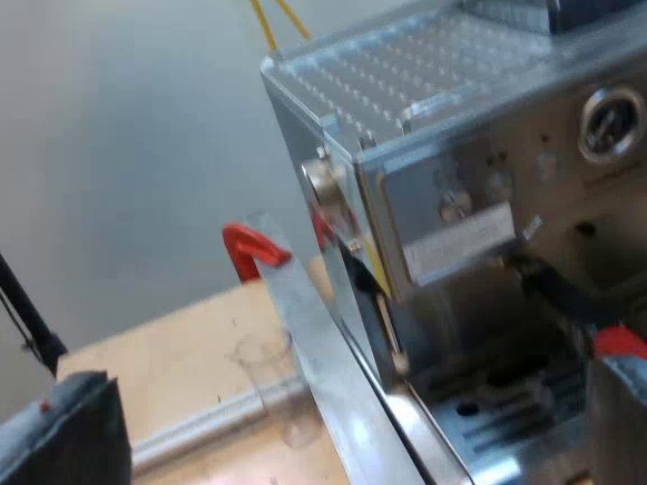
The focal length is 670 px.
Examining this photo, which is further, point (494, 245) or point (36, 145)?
point (36, 145)

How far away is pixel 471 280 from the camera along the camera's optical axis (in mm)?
553

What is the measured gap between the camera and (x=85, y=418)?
102 mm

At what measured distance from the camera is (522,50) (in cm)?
44.0

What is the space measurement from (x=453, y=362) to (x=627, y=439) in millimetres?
491

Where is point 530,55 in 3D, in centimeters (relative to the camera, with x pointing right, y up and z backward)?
(13.0, 11.7, -42.6)

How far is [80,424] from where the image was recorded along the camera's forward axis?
101 millimetres

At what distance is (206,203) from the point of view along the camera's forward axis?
1502 millimetres

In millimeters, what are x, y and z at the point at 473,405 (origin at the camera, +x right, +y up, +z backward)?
(121, -131, -538)

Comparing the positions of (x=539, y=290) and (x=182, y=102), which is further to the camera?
(x=182, y=102)

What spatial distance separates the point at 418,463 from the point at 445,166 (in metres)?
0.262

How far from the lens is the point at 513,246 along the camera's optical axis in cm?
41.2

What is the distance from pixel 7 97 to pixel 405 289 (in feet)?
3.726

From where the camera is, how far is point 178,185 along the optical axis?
1.466m

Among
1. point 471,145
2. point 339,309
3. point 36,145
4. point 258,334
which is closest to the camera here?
point 471,145

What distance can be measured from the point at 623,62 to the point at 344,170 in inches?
6.54

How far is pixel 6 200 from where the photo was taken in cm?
136.9
